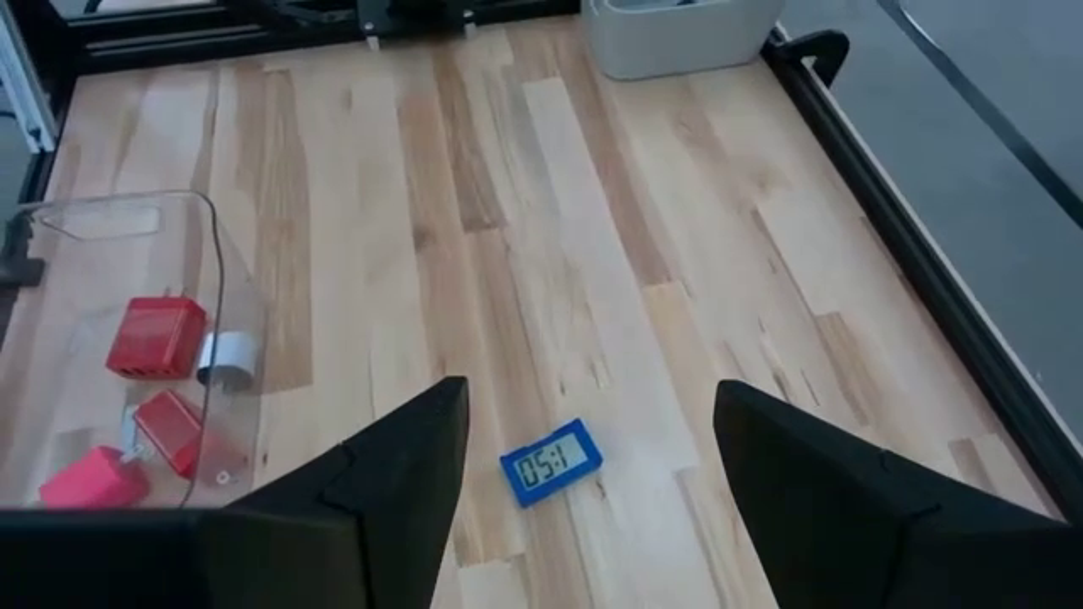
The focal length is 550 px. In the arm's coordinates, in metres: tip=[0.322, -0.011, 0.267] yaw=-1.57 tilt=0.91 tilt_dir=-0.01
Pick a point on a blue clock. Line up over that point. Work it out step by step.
Blue clock: pixel (554, 460)
Where the gripper would land: (552, 568)
Offset right in the picture: about 0.001 m
Offset up in the picture: about 0.064 m
Picture right, in the arm's axes = (cos(yaw), sin(yaw)) = (cos(-1.57), sin(-1.57)) = (0.001, -1.000)
Picture up, in the arm's axes = (-sin(yaw), cos(yaw)) = (1.000, 0.001)
Move = offset right * picture right + offset up * picture up = 0.001 * (0.001, -1.000) + 0.064 * (1.000, 0.001) = (0.064, -0.001) m
Target = tip + move = (0.322, -0.011) + (0.064, -0.001) = (0.386, -0.012) m
Length of the move = sqrt(0.064^2 + (-0.001)^2) = 0.064 m
Lined up to begin with (within 0.02 m)? 0.064 >= 0.02, so no
